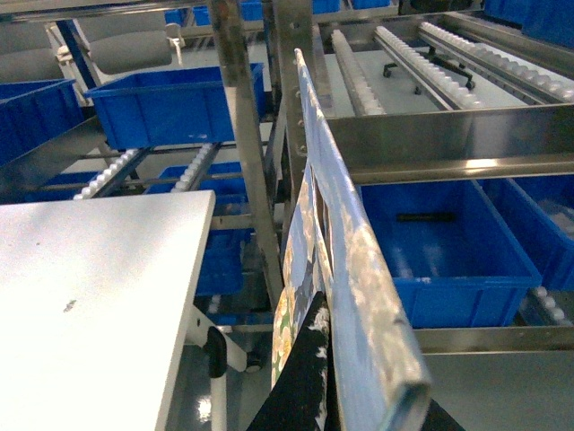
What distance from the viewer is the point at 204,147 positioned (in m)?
1.003

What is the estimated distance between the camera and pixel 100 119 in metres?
1.008

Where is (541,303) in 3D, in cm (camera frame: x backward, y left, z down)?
(-87.3, -59.3, 18.7)

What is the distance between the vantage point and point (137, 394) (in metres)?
0.398

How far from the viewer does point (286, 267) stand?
232mm

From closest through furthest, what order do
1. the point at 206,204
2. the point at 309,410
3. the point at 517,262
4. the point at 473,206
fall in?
1. the point at 309,410
2. the point at 206,204
3. the point at 517,262
4. the point at 473,206

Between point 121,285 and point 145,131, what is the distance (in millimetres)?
625

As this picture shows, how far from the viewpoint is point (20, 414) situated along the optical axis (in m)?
0.392

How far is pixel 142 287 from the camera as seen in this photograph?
0.515 m

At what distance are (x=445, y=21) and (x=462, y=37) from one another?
115 mm

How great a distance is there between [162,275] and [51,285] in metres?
0.166

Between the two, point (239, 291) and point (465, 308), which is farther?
point (239, 291)

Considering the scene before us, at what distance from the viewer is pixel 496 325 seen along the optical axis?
0.829 m

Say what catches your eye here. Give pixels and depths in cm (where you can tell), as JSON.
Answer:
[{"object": "flower gift bag", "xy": [349, 233]}, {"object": "white table", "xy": [90, 295], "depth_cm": 51.1}]

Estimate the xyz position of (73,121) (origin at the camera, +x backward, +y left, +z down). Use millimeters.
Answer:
(-1210, 739, -346)

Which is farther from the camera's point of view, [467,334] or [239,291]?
[239,291]

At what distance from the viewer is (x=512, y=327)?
2.639 ft

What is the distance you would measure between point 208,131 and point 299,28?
555mm
